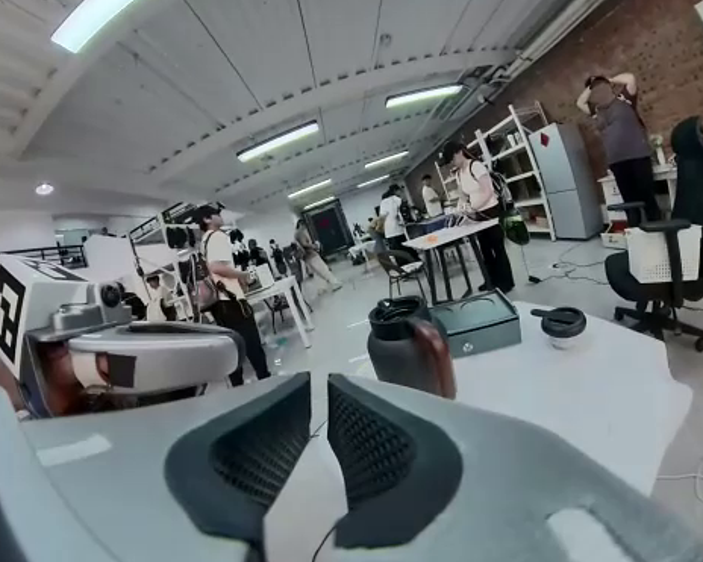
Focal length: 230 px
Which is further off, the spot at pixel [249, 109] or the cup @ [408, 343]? the spot at pixel [249, 109]
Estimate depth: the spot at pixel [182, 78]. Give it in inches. 48.9 inches
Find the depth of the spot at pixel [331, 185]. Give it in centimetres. 483.4 centimetres
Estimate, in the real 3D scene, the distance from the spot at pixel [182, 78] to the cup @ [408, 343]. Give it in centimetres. 258.9 centimetres
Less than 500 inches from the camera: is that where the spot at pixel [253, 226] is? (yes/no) yes
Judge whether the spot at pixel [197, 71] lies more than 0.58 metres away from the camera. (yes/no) yes
